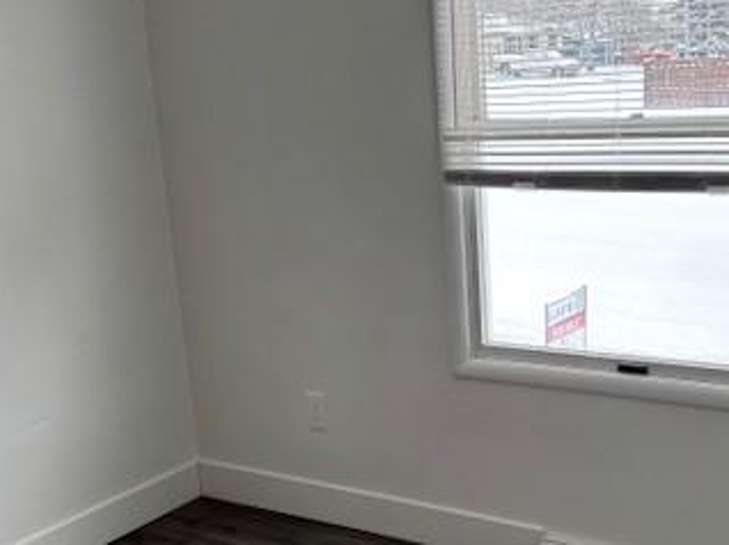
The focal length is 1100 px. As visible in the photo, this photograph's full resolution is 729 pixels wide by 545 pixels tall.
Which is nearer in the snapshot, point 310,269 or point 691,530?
point 691,530

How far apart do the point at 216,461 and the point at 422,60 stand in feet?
5.67

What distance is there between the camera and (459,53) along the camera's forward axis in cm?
319

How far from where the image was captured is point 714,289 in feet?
9.59

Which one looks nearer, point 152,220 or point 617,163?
point 617,163

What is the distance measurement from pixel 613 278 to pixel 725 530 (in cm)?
77

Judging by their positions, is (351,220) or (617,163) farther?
(351,220)

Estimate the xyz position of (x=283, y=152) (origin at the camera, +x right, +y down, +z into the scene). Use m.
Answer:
(-0.26, -0.39, 3.64)

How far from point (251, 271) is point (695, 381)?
5.19ft

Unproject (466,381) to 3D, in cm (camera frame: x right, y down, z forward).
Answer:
(32, 34, 342)

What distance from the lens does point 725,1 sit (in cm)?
271

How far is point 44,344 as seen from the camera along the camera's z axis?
3568 millimetres

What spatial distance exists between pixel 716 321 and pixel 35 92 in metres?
2.16

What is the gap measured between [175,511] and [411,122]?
172cm

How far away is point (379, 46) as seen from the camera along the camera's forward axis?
11.0 feet

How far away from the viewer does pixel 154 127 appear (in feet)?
12.8

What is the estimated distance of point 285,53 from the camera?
3.55 m

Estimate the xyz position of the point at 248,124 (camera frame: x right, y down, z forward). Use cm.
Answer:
(-38, -49, 369)

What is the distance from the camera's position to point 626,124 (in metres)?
2.91

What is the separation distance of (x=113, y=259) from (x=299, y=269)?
2.09 feet

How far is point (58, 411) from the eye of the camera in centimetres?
363
